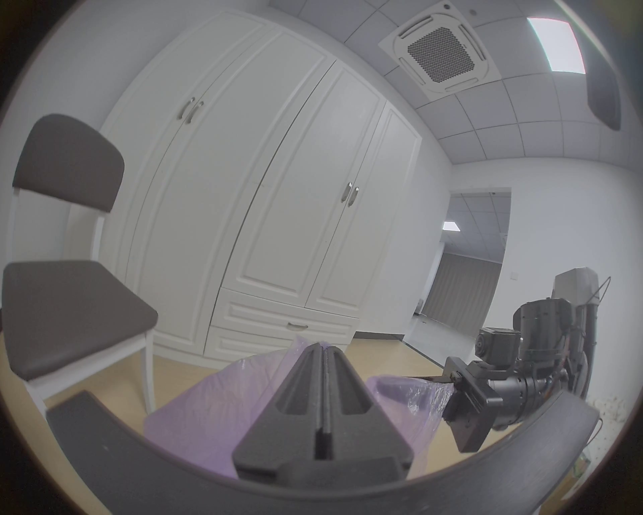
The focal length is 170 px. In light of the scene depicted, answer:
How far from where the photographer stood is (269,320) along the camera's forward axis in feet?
2.482

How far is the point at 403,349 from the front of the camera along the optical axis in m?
1.919

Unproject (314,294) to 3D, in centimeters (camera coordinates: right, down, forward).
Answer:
(-3.4, 17.6, 84.5)

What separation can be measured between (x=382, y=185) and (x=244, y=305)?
0.939 meters

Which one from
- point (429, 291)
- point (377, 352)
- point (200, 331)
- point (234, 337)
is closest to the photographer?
point (200, 331)

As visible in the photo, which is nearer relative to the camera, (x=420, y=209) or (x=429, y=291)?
(x=420, y=209)

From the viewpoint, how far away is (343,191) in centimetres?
80.9

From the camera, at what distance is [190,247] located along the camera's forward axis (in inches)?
22.13

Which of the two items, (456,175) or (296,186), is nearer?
(296,186)

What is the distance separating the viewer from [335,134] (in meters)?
0.730

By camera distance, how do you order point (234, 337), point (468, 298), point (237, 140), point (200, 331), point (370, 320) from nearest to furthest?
point (237, 140) < point (200, 331) < point (234, 337) < point (370, 320) < point (468, 298)

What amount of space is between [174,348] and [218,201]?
27.01 inches

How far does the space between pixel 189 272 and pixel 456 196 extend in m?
4.348

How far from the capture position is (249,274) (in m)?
0.687

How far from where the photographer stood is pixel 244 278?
0.681m

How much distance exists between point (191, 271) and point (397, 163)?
121.6 cm

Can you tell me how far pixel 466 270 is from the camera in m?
5.346

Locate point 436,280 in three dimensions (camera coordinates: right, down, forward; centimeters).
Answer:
(459.3, 84.7, 608.6)

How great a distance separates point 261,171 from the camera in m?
0.628

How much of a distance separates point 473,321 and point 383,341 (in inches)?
192.18

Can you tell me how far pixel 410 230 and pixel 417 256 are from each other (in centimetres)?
39.8

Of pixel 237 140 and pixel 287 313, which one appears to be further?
pixel 287 313

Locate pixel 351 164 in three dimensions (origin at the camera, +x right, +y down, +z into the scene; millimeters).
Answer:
(150, -474, 799)
